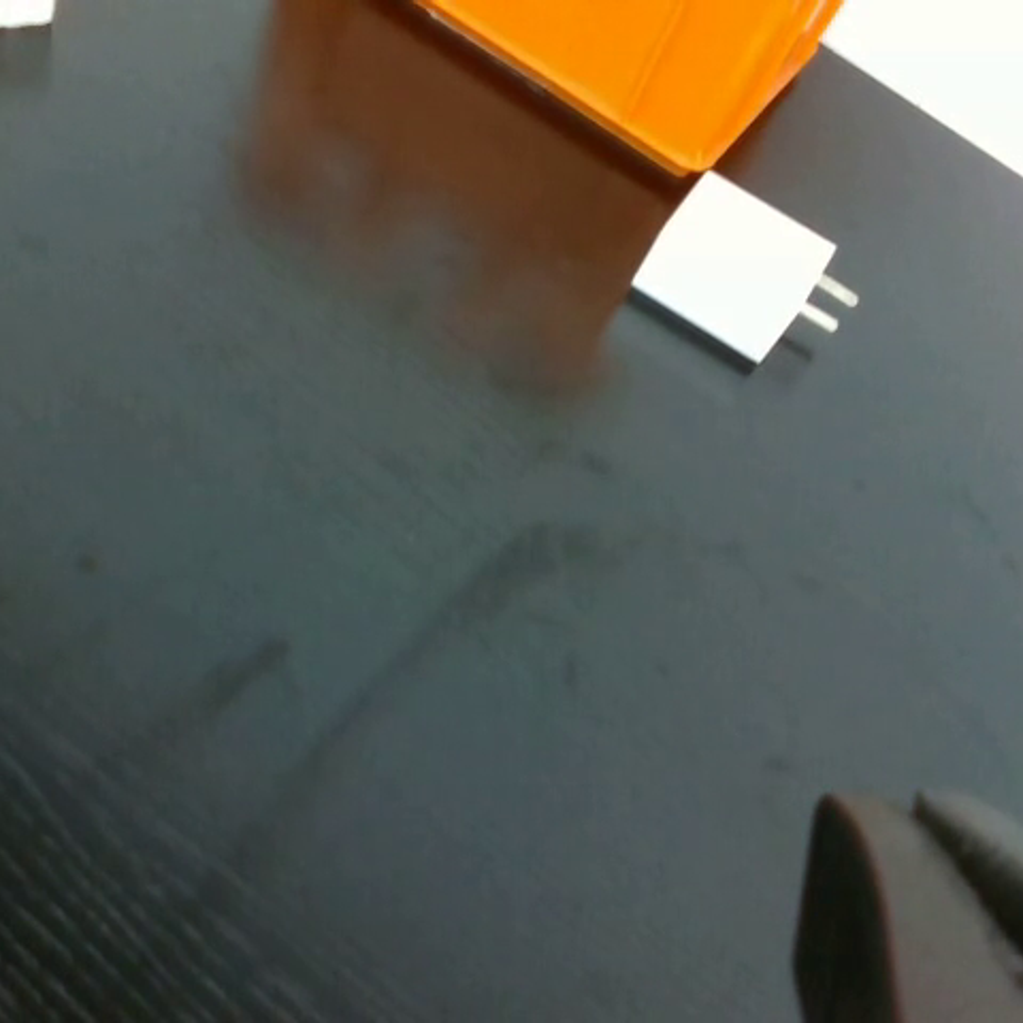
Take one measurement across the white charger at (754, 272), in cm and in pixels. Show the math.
Real size ≈ 4.8 cm
Endpoints: (713, 338), (790, 218)
Size in the image = √((790 − 713)² + (338 − 218)²) = 143 px
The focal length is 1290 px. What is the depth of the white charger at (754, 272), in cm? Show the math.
Depth = focal length × real size / size in the image = 1290 × 4.8 / 143 = 43.3 cm
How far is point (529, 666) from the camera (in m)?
0.35
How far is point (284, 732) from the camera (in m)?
0.32
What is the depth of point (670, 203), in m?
0.49
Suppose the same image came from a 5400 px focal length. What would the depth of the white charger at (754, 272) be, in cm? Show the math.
Depth = focal length × real size / size in the image = 5400 × 4.8 / 143 = 181.3 cm
